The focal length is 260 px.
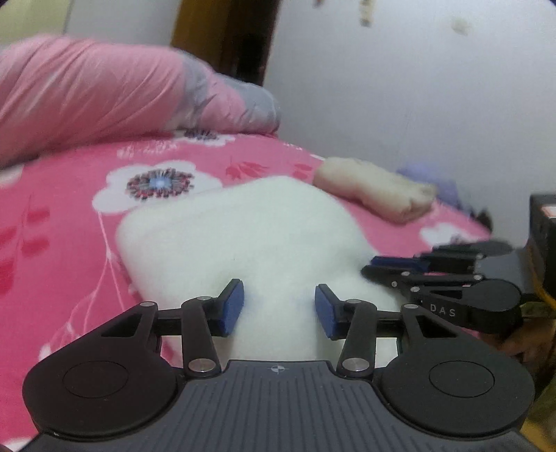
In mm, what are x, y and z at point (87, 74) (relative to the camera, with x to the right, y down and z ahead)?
(-447, -361, 400)

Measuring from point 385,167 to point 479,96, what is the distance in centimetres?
71.1

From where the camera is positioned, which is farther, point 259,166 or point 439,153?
point 439,153

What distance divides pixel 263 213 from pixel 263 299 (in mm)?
94

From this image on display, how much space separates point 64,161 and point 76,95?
0.158 metres

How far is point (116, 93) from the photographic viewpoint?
0.489 m

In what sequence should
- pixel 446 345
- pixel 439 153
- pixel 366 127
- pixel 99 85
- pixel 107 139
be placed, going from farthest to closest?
pixel 366 127, pixel 439 153, pixel 107 139, pixel 99 85, pixel 446 345

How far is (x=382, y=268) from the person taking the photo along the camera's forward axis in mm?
215

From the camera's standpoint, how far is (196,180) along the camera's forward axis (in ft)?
1.582

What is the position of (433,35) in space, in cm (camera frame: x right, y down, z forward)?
(85.5, -107.5, 95.1)

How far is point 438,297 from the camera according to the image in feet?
0.497

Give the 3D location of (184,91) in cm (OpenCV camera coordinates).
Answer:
(-28.7, -41.3, 67.0)

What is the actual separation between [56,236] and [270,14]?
2387 millimetres

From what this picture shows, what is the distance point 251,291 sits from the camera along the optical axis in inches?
6.31

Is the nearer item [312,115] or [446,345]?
[446,345]

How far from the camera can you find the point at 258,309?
0.150 m

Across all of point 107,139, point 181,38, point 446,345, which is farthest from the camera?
point 181,38

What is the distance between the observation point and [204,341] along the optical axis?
73mm

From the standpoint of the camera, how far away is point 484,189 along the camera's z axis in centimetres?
102.0

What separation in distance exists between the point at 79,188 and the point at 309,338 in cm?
45.1

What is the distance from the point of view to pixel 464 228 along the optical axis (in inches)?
20.92

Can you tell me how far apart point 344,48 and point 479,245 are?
1675mm

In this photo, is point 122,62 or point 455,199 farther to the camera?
point 455,199
